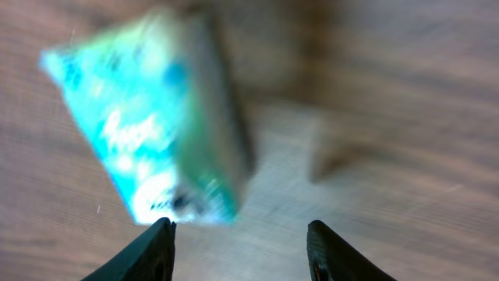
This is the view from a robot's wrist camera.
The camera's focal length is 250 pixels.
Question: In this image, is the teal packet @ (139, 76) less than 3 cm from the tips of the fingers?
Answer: no

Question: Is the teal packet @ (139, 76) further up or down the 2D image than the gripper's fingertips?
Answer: up

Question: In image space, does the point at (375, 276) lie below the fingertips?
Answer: yes

